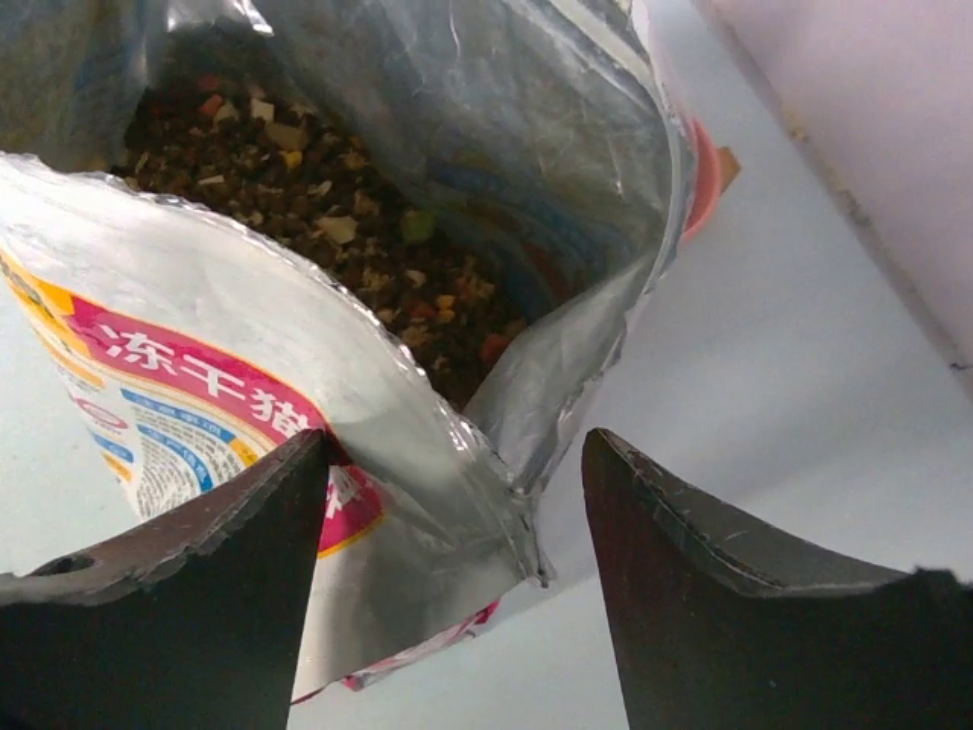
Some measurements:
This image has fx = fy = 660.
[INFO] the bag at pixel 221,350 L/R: left
